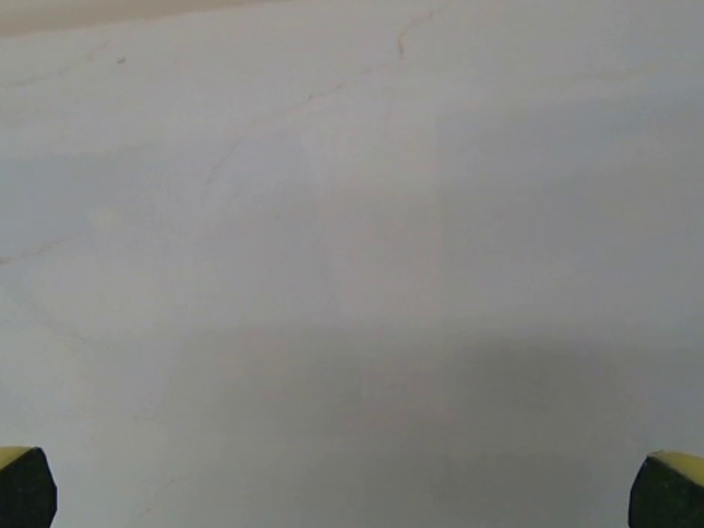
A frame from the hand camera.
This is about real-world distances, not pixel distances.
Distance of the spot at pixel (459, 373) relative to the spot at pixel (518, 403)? 2.3 cm.
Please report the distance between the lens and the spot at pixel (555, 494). 19.0 cm.
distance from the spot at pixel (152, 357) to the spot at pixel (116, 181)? 12.0 cm.
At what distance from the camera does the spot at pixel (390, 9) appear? 38.7 cm.
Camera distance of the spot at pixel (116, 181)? 31.6 cm.
